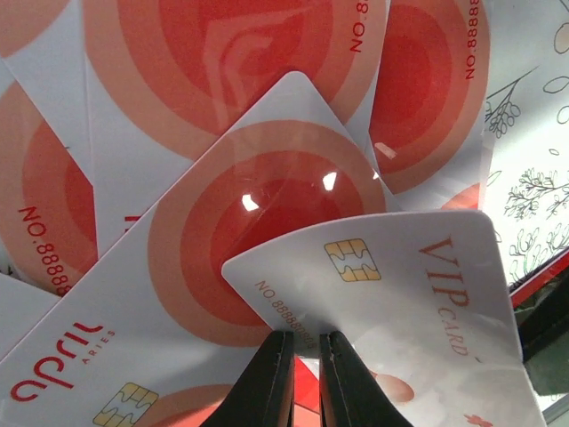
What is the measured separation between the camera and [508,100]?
9.9cm

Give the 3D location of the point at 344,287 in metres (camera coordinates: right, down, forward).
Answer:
(0.013, 0.016, 0.084)

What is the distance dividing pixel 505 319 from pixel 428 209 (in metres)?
0.037

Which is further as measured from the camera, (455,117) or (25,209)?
(455,117)

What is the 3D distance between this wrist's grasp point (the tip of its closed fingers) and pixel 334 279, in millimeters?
24

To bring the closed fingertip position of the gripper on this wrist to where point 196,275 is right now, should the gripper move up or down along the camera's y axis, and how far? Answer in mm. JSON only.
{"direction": "up", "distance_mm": 22}

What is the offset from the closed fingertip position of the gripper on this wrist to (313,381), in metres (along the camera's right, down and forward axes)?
(0.002, 0.011, 0.008)

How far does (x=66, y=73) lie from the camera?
0.061m

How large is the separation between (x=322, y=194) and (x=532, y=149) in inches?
2.82

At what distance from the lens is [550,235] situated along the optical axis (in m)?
0.130

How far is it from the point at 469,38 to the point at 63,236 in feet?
0.309

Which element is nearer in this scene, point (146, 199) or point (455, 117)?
point (146, 199)

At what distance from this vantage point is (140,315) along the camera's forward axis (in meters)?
0.078

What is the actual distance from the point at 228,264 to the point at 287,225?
0.59 inches

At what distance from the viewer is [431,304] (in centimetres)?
7.7

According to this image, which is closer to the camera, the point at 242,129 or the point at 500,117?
the point at 242,129

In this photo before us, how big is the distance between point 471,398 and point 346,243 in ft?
0.196

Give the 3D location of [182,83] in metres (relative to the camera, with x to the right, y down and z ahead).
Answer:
(-0.017, -0.022, 0.067)

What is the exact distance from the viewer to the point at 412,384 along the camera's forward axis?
0.105m

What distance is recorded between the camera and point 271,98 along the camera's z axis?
0.072 meters

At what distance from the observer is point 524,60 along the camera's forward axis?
0.315 ft

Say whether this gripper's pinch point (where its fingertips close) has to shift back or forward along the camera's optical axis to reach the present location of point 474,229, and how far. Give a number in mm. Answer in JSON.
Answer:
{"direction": "back", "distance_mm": 35}

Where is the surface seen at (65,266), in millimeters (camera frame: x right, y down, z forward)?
(-39, 10, 71)

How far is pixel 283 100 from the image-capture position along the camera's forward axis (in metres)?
0.073

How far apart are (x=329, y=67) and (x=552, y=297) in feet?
0.197
